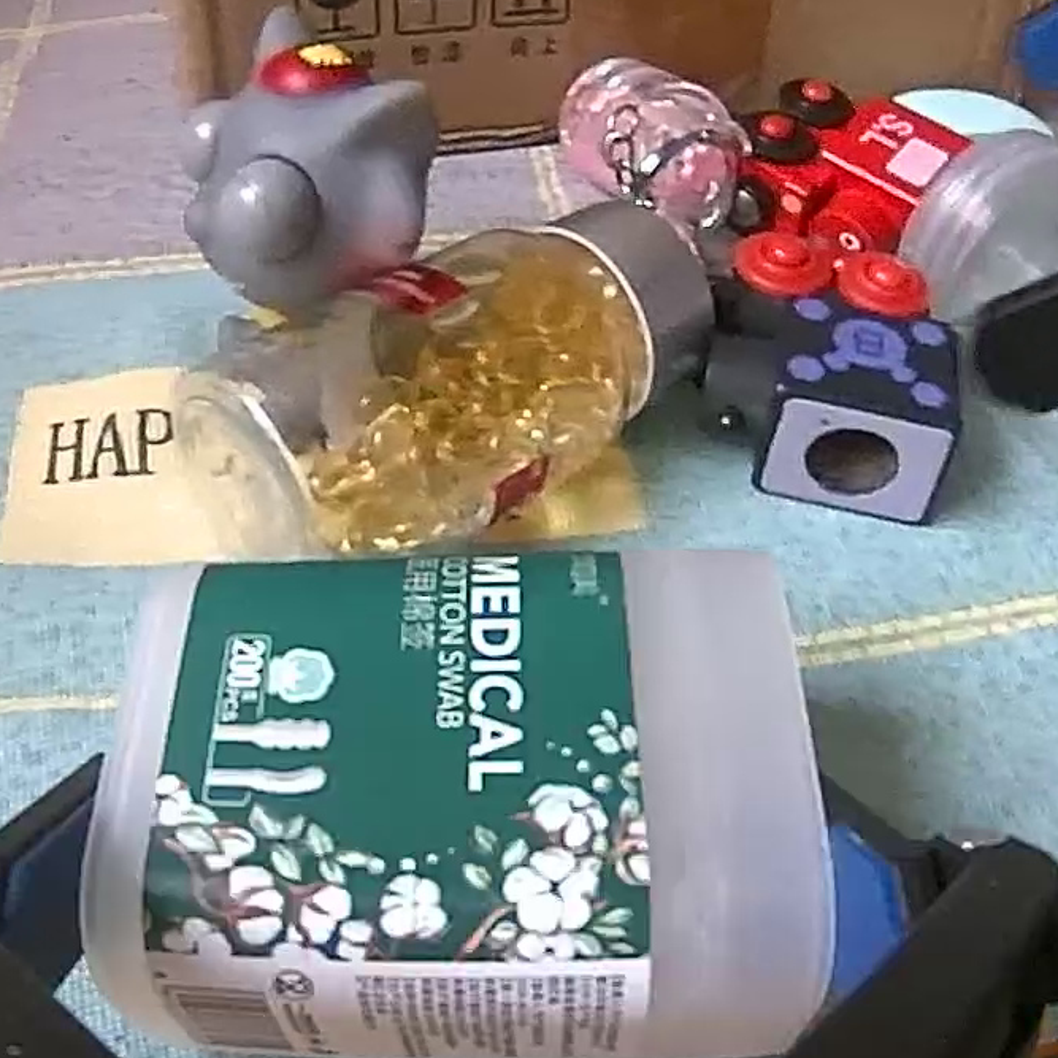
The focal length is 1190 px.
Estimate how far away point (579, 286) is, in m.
0.21
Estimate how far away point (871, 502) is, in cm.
21.0
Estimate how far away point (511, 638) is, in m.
0.14
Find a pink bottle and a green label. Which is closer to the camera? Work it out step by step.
Pink bottle: pixel (649, 148), depth ≈ 25.0 cm
Green label: pixel (448, 798), depth ≈ 12.3 cm
Comparison: 12.3 < 25.0
Closer: green label
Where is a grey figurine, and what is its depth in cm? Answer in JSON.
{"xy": [306, 176], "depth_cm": 18.8}
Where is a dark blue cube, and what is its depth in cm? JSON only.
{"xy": [855, 413], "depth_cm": 19.8}
